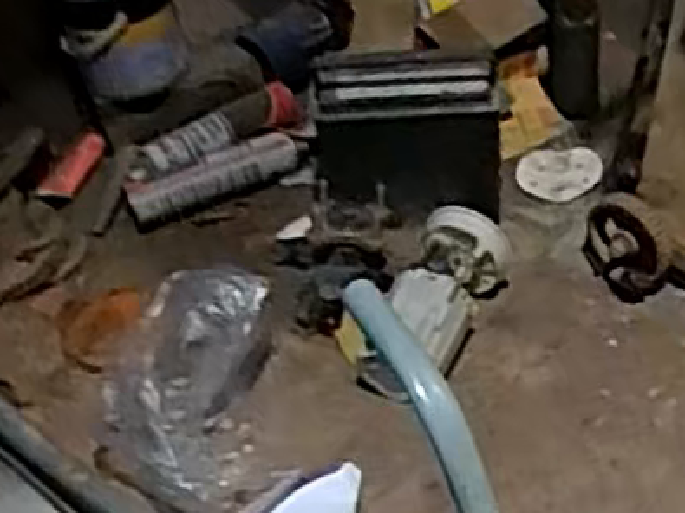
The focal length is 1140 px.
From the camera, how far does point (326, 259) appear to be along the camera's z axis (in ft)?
4.84

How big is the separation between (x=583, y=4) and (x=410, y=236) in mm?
418

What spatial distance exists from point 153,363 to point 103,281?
0.37m

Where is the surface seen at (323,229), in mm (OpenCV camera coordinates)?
(-23, -33, 1412)

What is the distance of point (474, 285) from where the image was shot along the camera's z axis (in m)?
1.38

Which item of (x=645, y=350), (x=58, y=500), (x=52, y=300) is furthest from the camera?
(x=52, y=300)

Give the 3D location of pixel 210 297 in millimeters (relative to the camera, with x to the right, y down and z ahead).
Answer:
(-137, 43, 1209)

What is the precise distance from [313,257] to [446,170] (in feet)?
0.68

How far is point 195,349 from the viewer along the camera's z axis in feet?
3.99

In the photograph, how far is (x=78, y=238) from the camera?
1572 mm

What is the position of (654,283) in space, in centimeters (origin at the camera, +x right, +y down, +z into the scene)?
(37.5, 3.2, 135.3)

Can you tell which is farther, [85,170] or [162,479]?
[85,170]

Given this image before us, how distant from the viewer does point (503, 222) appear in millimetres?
1501

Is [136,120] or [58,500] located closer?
[58,500]

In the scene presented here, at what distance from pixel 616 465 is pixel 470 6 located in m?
0.73

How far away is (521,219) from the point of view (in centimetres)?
150.2

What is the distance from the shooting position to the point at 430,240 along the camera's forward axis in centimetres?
138.9

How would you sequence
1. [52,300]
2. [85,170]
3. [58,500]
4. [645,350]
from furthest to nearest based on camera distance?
[85,170], [52,300], [645,350], [58,500]

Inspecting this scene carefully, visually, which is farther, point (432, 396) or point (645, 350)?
point (645, 350)

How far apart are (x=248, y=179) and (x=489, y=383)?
48.8 centimetres

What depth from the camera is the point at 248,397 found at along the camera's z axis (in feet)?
4.25

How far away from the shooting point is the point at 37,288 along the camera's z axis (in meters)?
1.49

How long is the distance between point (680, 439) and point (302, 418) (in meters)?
0.42
